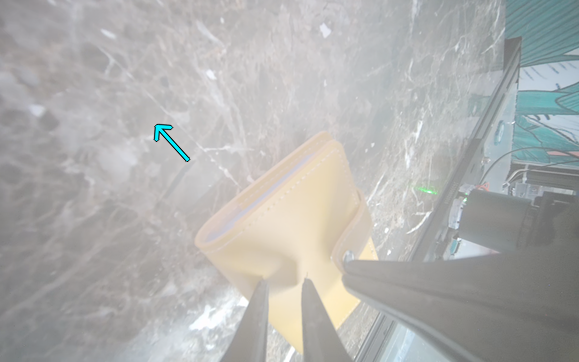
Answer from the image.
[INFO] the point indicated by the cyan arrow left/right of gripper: Left.
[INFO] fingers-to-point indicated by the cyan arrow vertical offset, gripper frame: Up: 7.0 cm.
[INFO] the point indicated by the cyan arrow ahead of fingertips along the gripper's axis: 1.1 cm.
